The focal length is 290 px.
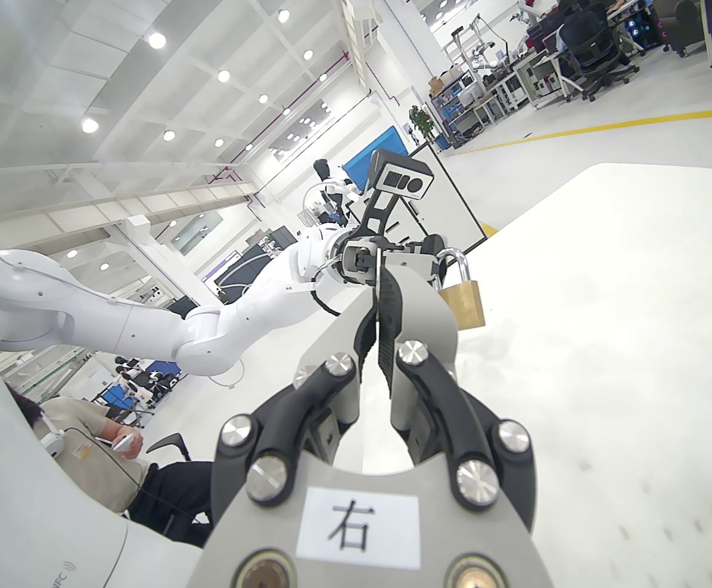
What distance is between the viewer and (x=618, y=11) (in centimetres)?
243.1

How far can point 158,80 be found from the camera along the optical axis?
3261mm

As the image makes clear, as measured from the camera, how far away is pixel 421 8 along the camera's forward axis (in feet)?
15.97

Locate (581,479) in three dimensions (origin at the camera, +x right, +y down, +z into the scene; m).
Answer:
(0.171, 0.141, 0.203)

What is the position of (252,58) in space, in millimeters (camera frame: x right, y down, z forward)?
(-1588, -3627, 4061)

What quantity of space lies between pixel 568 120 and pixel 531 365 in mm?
3895

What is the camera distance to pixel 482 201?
9.591 ft

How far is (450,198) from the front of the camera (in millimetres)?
2163

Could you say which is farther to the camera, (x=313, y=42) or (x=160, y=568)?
(x=313, y=42)

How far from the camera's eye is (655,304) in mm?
252

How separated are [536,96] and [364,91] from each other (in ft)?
10.38

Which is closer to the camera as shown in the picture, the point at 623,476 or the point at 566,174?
the point at 623,476

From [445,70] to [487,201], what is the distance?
364.4cm

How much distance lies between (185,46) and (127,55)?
2.285 feet

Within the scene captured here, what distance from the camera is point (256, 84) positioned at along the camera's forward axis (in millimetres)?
4673

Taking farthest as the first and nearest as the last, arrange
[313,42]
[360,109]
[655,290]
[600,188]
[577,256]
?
[360,109], [313,42], [600,188], [577,256], [655,290]

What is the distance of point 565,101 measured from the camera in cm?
353.2
